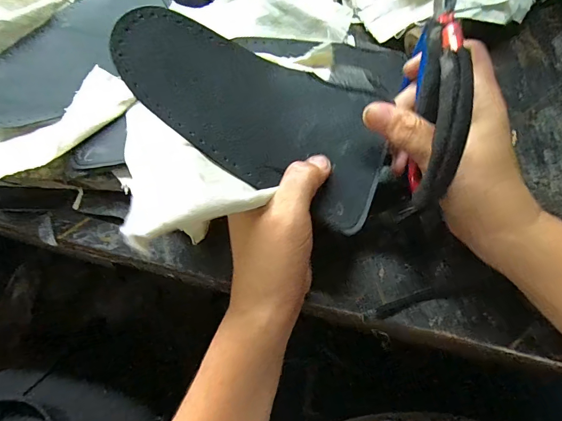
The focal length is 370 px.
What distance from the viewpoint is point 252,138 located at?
0.221m

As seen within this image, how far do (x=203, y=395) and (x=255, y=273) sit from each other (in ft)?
0.294

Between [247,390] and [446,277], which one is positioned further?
[446,277]

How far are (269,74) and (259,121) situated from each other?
0.033 metres

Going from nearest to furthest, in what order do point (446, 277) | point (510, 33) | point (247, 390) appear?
point (247, 390) < point (446, 277) < point (510, 33)

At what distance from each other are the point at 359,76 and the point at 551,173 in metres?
0.177

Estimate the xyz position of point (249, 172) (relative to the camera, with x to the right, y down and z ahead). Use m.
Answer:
(-0.018, -0.022, 0.215)

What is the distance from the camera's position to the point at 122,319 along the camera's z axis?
1.039 m

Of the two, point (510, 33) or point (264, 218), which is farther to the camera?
point (510, 33)

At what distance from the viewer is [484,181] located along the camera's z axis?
205 millimetres

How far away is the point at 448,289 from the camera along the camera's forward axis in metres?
0.253

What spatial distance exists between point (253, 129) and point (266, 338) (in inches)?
4.92

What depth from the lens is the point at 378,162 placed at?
238 millimetres

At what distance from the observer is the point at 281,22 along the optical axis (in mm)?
305

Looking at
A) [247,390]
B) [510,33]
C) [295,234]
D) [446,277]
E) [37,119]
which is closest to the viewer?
[295,234]

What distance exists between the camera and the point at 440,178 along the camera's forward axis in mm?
196

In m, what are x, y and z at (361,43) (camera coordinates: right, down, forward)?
(0.070, -0.144, 0.321)

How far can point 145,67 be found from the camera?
0.190 meters

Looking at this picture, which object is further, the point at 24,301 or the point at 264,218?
the point at 24,301

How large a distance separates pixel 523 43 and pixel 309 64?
8.94 inches

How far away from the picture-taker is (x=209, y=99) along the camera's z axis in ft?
0.691

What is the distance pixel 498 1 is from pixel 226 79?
0.845 ft

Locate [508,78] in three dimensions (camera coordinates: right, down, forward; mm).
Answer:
(202, -117, 319)
